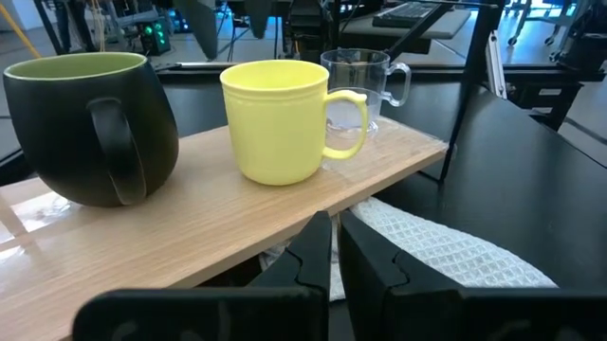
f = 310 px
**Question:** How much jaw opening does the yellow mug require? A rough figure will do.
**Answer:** ~11 cm.

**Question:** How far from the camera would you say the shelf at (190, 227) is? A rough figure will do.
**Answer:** ~23 cm.

